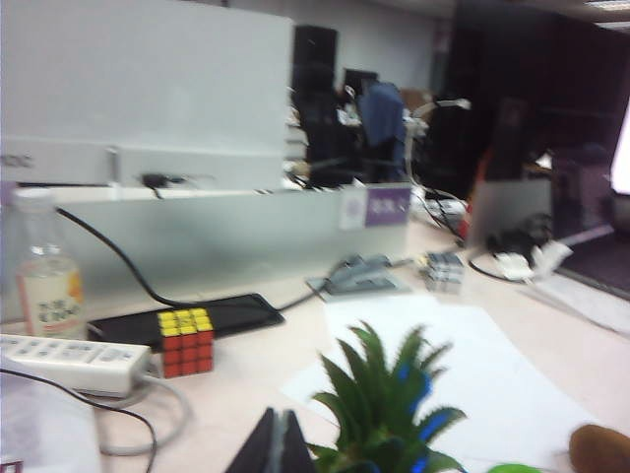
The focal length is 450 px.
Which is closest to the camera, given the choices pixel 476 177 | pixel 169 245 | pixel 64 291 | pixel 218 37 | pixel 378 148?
pixel 64 291

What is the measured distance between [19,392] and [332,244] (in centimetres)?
56.0

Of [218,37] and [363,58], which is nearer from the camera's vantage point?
[218,37]

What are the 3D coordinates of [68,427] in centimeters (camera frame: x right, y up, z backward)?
(-23.2, -17.2, -40.8)

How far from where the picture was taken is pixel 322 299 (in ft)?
2.52

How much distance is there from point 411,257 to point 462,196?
377mm

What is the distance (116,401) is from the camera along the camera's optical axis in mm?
486

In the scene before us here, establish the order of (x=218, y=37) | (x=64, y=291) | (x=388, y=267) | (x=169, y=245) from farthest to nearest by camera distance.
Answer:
(x=388, y=267)
(x=218, y=37)
(x=169, y=245)
(x=64, y=291)

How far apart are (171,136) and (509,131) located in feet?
2.88

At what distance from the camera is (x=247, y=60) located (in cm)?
81.6

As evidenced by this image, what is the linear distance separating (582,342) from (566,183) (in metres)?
0.45

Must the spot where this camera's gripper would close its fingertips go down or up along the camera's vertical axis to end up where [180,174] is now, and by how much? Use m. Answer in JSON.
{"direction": "up", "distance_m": 0.154}

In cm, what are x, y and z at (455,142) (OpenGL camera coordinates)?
(35.8, 25.9, -121.6)

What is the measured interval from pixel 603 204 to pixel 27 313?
1.25m

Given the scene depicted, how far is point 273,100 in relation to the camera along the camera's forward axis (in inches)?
33.78

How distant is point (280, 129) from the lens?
2.894 feet

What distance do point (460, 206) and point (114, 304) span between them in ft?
3.25

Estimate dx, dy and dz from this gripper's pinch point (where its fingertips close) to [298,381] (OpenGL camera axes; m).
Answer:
(-0.021, -0.140, -0.457)

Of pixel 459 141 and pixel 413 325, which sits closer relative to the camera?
pixel 413 325

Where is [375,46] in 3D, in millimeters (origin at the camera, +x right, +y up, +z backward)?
(702, 2572, -6049)

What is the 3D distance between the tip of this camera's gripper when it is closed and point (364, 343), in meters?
0.16

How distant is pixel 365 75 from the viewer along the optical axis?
5.05 metres

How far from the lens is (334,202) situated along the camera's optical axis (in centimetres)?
84.1

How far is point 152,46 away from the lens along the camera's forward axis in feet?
2.48

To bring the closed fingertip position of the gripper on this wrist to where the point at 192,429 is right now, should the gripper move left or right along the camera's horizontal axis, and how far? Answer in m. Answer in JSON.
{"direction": "left", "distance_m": 0.126}

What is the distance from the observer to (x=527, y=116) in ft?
4.07

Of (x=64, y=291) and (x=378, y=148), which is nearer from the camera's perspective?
(x=64, y=291)
